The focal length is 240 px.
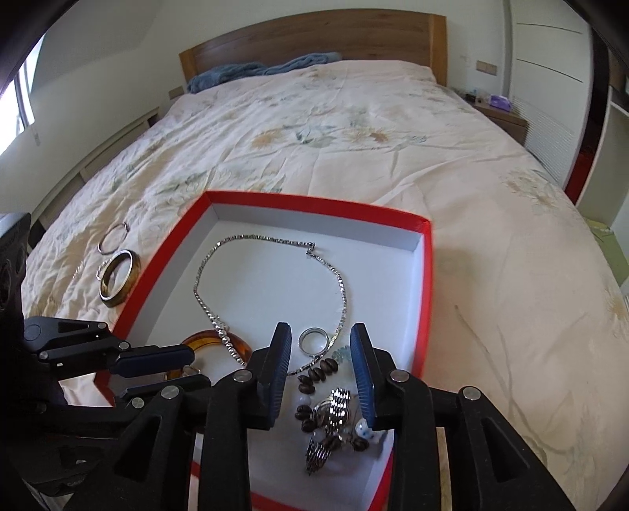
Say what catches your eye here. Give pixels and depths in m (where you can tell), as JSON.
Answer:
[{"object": "dark bangle", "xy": [118, 281]}, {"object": "watch", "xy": [334, 407], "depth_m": 0.125}, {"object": "box", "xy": [427, 295], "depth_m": 0.131}, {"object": "bedspread", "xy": [354, 138], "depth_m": 0.343}, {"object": "bigger ring", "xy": [313, 340]}, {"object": "amber bangle", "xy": [205, 339]}]

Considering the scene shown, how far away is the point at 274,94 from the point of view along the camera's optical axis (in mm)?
710

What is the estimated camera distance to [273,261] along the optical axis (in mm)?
199

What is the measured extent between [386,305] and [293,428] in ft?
0.343

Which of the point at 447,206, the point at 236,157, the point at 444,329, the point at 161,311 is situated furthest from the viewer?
the point at 236,157

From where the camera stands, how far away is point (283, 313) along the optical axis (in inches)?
6.76

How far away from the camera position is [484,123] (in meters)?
0.405

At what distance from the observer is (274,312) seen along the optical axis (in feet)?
0.566

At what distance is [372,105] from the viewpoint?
19.68 inches

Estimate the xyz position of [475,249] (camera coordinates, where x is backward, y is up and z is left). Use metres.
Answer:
(-0.170, 0.016, -0.128)

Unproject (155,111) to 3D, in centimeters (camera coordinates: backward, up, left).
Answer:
(-144.3, 140.0, 146.8)

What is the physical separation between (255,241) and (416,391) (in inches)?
7.25

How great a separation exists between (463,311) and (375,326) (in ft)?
0.208

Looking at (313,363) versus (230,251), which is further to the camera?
(230,251)

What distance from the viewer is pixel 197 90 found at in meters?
1.006

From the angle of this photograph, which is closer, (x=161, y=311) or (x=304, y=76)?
(x=161, y=311)

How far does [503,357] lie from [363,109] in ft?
1.834

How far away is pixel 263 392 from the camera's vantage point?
0.072 meters
